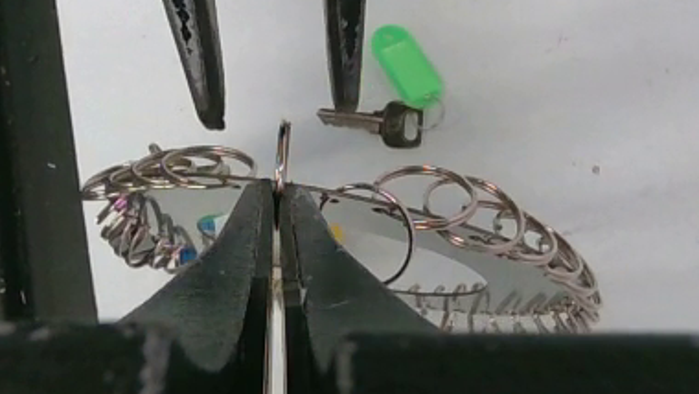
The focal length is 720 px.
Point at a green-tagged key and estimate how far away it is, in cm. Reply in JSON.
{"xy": [396, 48], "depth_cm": 36.9}
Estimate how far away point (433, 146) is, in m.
0.352
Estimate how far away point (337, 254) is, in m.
0.102
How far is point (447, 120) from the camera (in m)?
0.356
